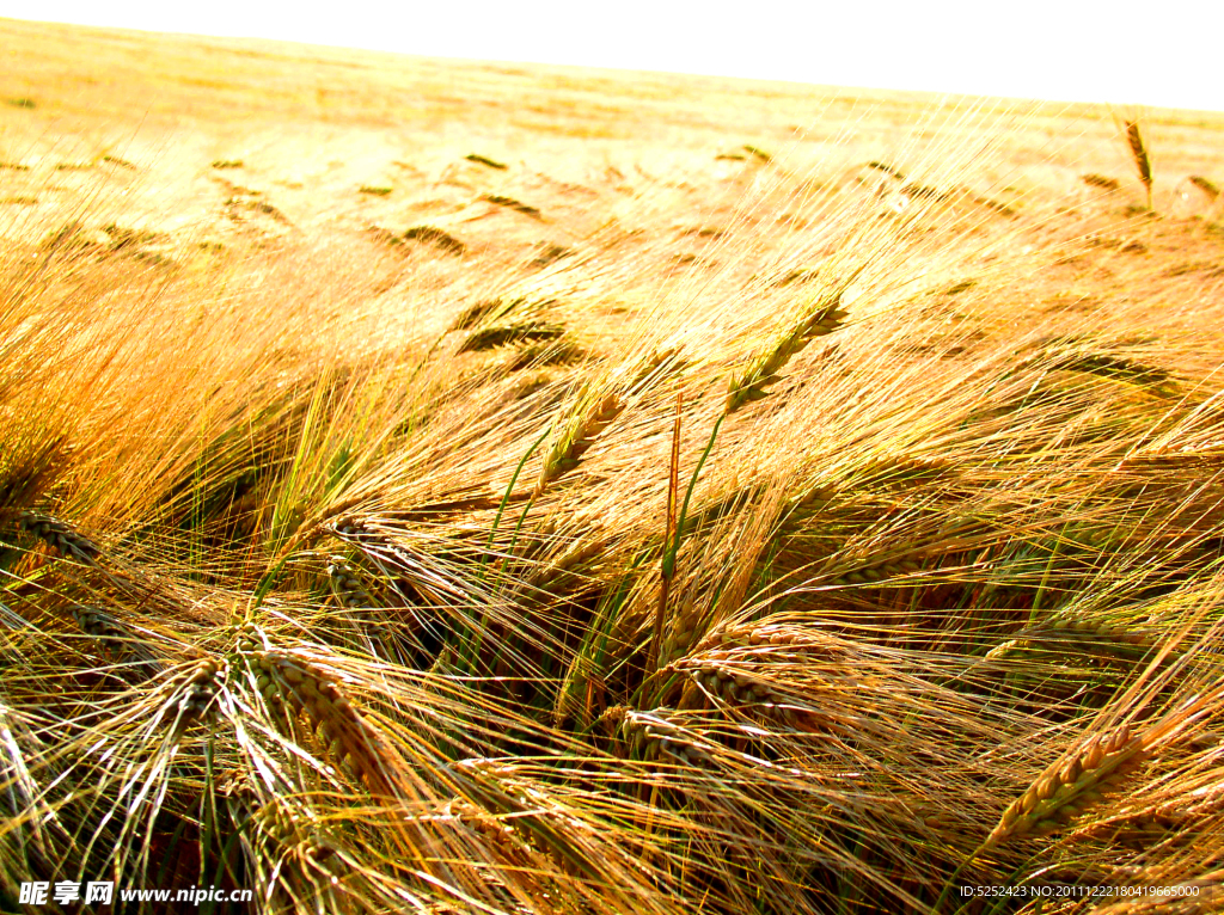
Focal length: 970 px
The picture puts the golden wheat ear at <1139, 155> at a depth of 963 mm.
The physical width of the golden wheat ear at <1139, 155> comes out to 15 mm.
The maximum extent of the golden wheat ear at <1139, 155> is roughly 90 mm.
